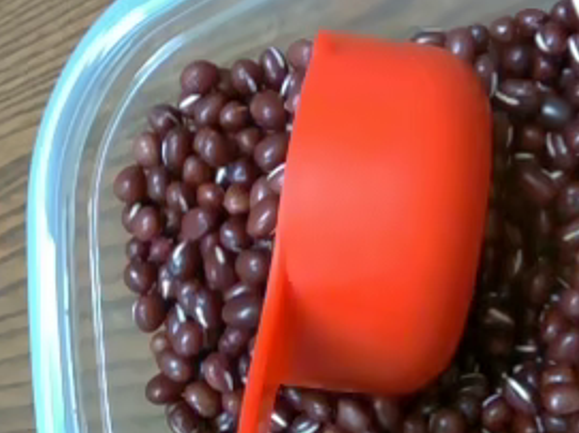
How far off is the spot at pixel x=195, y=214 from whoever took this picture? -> 5.2 inches
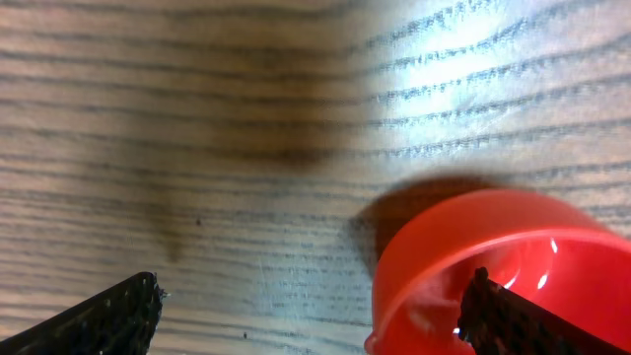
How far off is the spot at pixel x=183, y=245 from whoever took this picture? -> 4.1 inches
